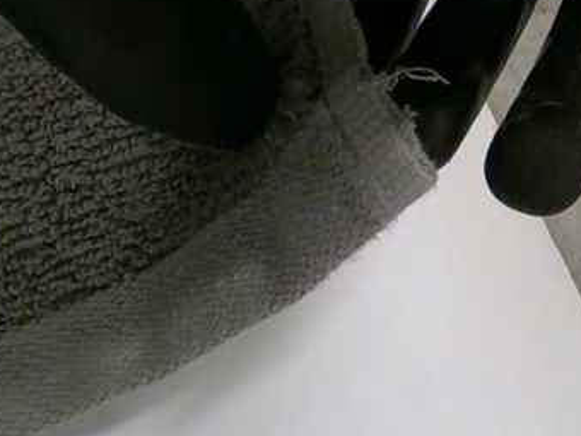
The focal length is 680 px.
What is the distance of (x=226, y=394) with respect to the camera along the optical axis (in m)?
0.190

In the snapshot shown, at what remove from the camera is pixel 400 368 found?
262 millimetres

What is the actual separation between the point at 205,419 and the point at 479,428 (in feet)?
0.519

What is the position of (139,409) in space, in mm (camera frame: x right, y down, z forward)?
(-37, 47, 167)

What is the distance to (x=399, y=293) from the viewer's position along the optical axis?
11.20 inches

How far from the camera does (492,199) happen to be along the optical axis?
42.9cm

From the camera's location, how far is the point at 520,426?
1.063ft

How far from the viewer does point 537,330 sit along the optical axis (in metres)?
0.397

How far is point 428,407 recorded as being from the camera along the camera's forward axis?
0.267 metres

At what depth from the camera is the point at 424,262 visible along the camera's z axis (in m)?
0.315

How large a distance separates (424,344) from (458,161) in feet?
0.522

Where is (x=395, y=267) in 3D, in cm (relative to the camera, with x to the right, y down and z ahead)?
(4.6, 2.1, 29.0)

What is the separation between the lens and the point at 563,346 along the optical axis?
0.421 meters

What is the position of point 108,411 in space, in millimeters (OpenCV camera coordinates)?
(-43, 45, 160)
